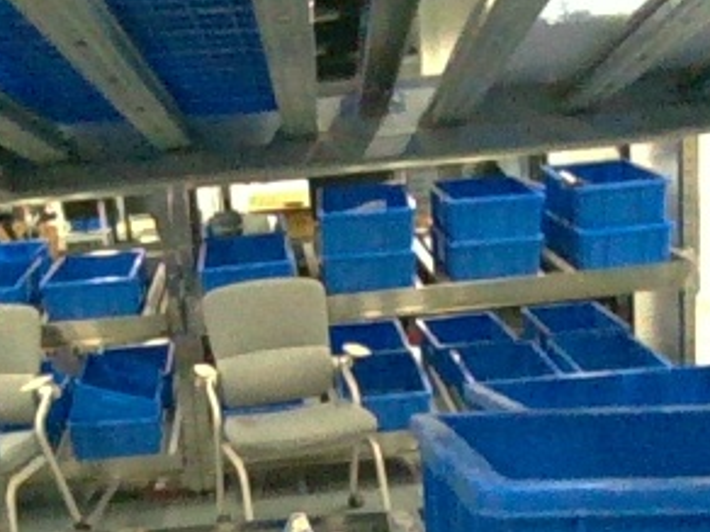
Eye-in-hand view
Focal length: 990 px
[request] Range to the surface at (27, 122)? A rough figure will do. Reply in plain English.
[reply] The surface at (27, 122) sits 1010 mm from the camera.
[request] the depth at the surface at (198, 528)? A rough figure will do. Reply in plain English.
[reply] The camera is separated from the surface at (198, 528) by 1194 mm.
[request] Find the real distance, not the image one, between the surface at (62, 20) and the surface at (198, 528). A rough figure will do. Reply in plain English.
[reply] The actual distance between the surface at (62, 20) and the surface at (198, 528) is close to 721 mm.
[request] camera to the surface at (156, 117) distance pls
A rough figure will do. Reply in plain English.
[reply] Measured from the camera, the surface at (156, 117) is 1001 mm away.
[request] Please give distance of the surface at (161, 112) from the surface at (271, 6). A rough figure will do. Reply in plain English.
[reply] The surface at (271, 6) lies at a distance from the surface at (161, 112) of about 323 mm.
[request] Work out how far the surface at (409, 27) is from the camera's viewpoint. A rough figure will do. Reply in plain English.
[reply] In camera coordinates, the surface at (409, 27) has a depth of 867 mm.
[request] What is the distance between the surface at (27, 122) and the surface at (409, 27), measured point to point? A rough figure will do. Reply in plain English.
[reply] The 3D distance between the surface at (27, 122) and the surface at (409, 27) comes to 412 mm.
